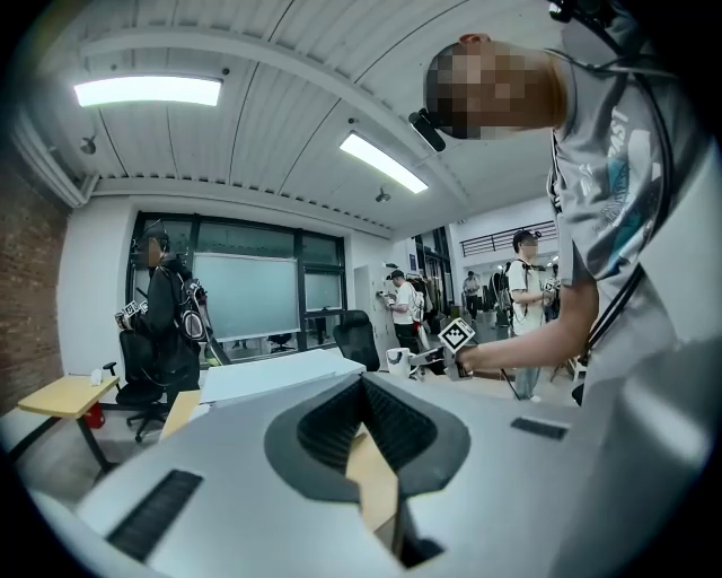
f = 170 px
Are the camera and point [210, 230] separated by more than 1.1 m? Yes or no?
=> yes
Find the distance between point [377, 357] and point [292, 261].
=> ~2.12 m
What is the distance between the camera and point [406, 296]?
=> Close to 2.36 m.
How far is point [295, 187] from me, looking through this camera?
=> Estimated at 2.15 m.
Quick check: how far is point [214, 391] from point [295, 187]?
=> ~2.61 m
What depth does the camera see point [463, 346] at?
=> About 0.39 m.
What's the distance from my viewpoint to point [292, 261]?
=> Around 2.81 m.
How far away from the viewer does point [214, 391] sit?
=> About 0.30 m.
